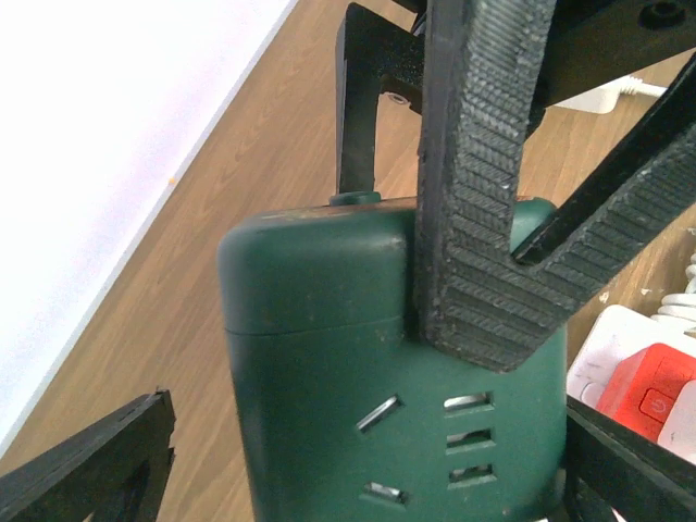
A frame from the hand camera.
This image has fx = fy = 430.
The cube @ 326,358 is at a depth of 6.2 centimeters.
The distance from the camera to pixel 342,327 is 6.1 centimeters.
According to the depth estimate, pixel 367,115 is 11.3 centimeters from the camera.
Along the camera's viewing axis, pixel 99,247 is 44.6 centimeters out.
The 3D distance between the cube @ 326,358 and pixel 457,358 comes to 1.9 centimeters.
